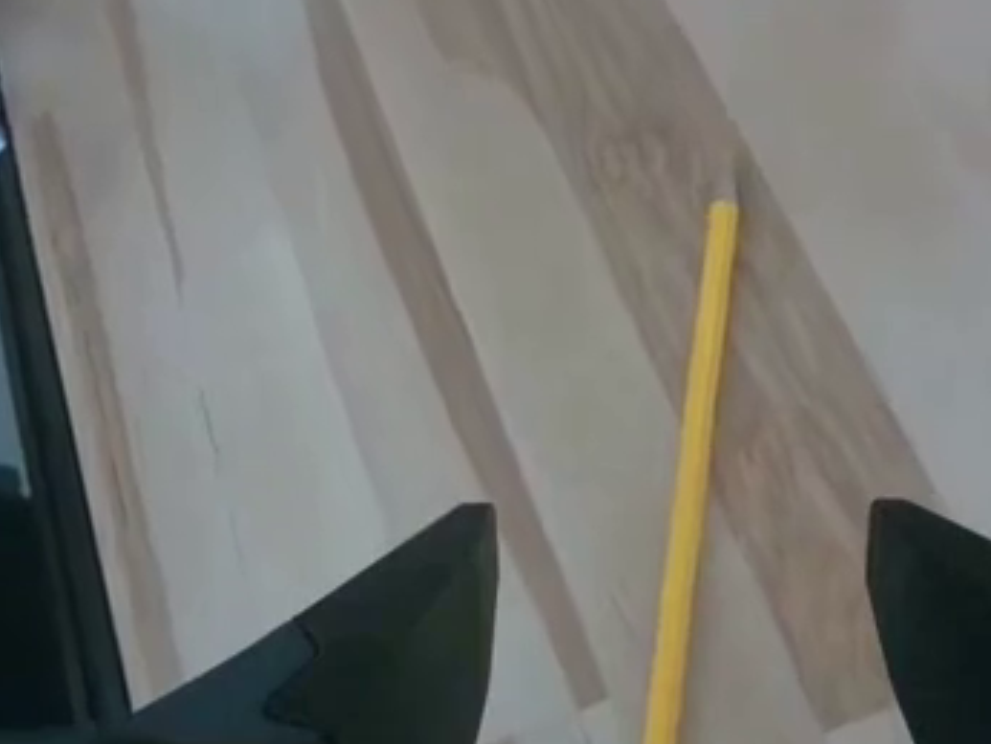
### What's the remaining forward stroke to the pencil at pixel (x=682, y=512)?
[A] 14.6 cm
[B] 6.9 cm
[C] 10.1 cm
C

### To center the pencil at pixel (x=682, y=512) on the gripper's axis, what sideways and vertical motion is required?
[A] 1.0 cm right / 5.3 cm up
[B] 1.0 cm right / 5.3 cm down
B

